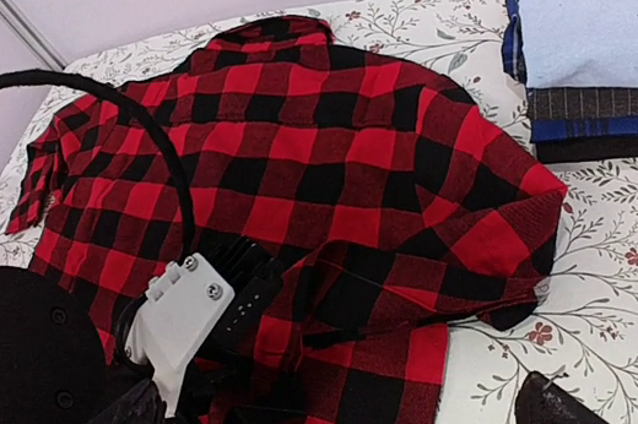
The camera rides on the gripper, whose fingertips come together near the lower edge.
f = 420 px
Before approaching the light blue shirt at (x=622, y=3), how far must I move horizontally and vertically to be lined up?
A: 7.7 in left / 4.4 in down B: 7.7 in right / 4.4 in up C: 7.7 in left / 4.4 in up D: 7.7 in right / 4.4 in down
-> B
L/R offset to the check shirt at (x=407, y=217) from the tips?
A: 2.1 in right B: 2.1 in left
-> A
If the hand keeps moving straight where it points, how far until the fingertips are level with the light blue shirt at (x=622, y=3)?
A: 11.8 in B: 7.5 in
-> B
Estimate the distance between the camera and the check shirt at (x=407, y=217).
A: 5.5 in B: 12.0 in C: 26.0 in
-> B
